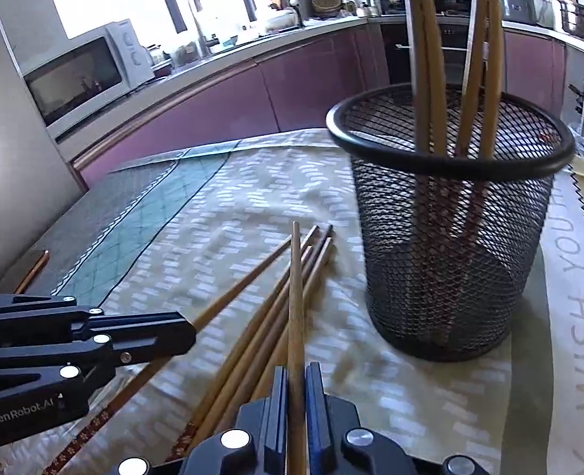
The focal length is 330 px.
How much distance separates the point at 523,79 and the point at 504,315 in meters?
2.267

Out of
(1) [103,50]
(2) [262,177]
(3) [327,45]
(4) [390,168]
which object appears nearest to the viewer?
(4) [390,168]

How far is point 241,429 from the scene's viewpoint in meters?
0.078

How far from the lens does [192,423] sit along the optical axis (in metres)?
0.125

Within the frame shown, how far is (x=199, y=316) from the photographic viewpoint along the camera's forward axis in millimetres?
178

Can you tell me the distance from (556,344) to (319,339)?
11.8 cm

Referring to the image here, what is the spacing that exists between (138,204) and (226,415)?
0.914 feet

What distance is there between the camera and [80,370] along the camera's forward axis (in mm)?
89

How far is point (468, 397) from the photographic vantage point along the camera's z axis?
4.24 inches

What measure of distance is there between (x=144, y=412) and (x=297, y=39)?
4.662 feet

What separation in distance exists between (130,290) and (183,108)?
0.685m

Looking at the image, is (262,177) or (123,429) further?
(262,177)

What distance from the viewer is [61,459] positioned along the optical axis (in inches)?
4.28

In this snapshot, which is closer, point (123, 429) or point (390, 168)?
point (390, 168)

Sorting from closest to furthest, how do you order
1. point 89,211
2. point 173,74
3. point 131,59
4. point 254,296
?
point 254,296 → point 89,211 → point 131,59 → point 173,74

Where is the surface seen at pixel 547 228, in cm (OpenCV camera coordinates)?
(16.5, -1.4, 16.7)

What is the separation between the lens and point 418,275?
0.347 feet

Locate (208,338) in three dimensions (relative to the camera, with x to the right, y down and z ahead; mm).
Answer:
(-46, 54, 168)

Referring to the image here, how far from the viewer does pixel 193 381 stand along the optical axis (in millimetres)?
148

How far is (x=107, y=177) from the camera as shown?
46.3cm

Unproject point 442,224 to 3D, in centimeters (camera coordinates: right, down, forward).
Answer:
(4.2, -0.5, 8.6)

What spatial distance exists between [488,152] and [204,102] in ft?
2.813

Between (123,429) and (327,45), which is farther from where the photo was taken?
(327,45)
